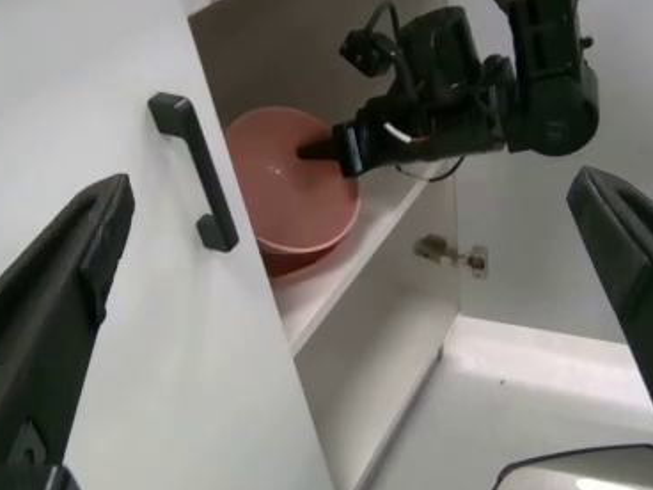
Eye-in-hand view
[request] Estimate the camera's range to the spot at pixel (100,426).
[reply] 29.7 cm
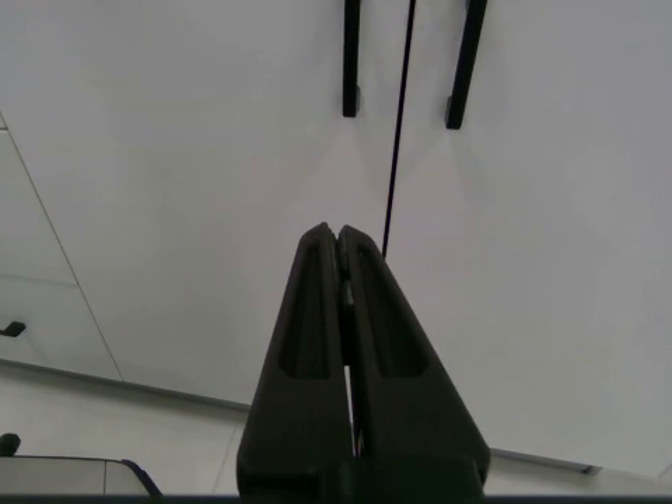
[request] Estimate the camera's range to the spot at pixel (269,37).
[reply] 34.6 cm
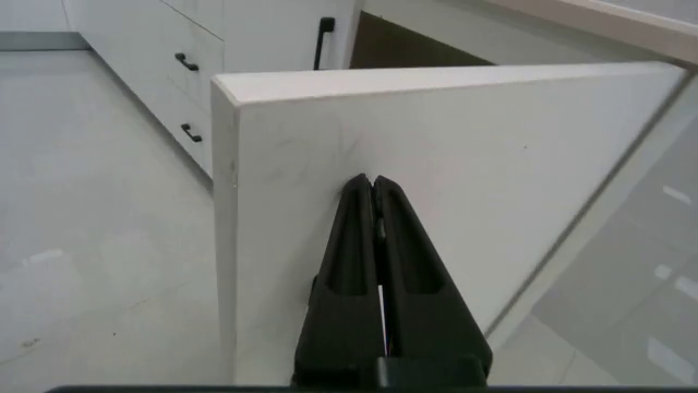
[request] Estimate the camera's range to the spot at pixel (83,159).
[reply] 124.4 cm
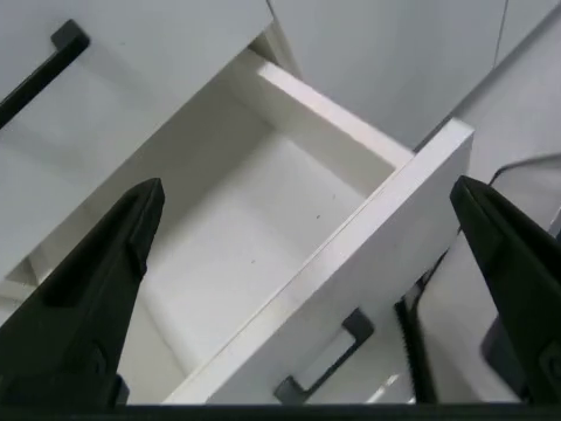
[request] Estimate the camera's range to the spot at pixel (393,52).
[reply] 48.8 cm
